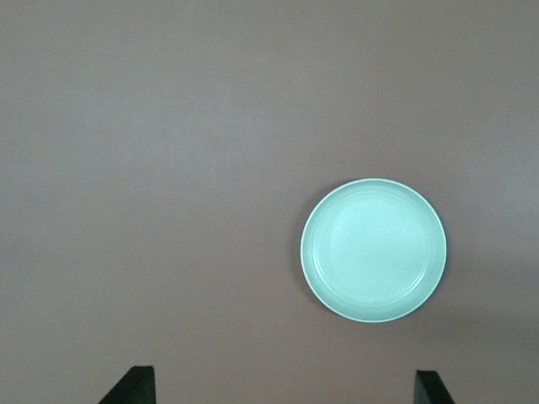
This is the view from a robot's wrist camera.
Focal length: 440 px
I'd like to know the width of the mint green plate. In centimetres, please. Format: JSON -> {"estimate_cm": 19.9}
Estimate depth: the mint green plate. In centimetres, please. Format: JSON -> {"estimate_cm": 62.4}
